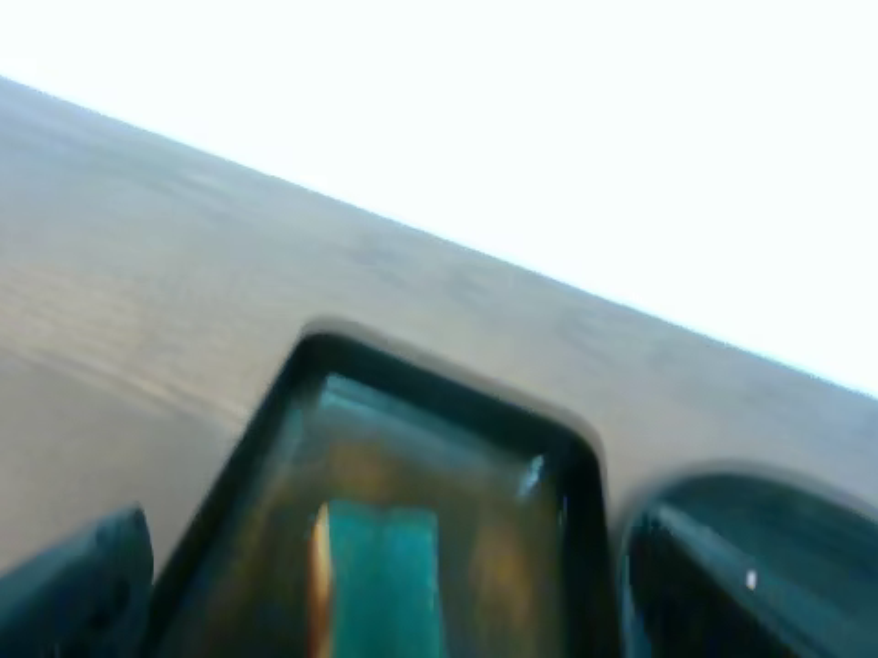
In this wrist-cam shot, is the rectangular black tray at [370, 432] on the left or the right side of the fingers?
Left
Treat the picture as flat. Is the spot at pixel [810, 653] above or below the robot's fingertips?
Below
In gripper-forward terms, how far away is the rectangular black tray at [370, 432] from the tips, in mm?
Around 215 mm
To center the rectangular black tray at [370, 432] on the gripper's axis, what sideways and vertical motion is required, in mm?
Left 13 mm, then down 135 mm
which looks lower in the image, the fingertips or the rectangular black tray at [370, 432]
The fingertips
